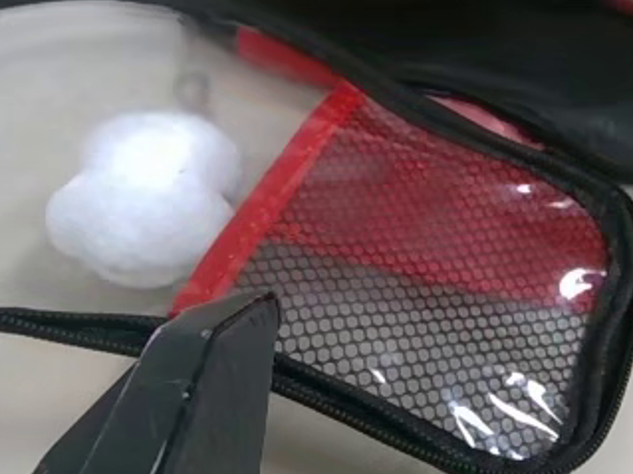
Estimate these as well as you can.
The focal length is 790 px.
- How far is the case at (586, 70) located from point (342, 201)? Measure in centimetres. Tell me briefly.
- Close to 10.6 centimeters.
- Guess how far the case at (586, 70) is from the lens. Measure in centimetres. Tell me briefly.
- Roughly 27.3 centimeters from the viewpoint.
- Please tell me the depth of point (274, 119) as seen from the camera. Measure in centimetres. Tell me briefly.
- Close to 29.0 centimeters.
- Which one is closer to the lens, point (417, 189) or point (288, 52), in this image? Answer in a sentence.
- It's point (417, 189).
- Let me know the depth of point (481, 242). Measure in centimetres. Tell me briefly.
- Estimated at 23.4 centimeters.
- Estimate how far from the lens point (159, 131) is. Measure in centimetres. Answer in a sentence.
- That's 24.8 centimeters.
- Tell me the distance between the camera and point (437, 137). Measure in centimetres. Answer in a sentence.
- That's 25.8 centimeters.
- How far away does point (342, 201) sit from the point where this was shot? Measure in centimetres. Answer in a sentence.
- That's 24.3 centimeters.
